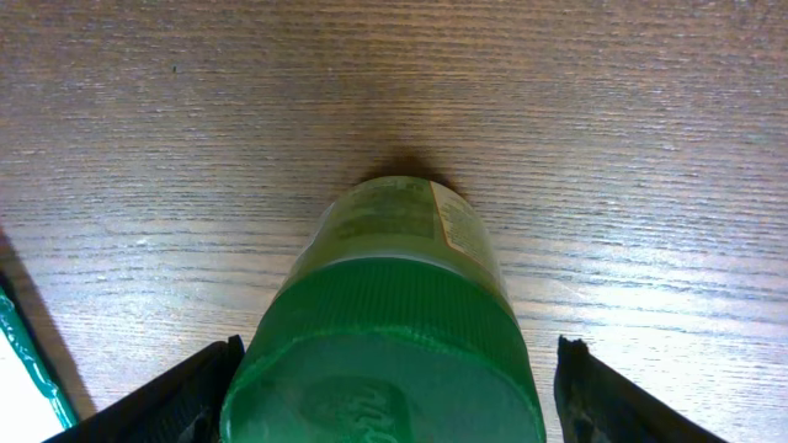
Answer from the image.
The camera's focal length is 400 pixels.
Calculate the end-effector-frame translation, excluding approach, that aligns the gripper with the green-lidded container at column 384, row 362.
1 millimeter left / 19 millimeters up
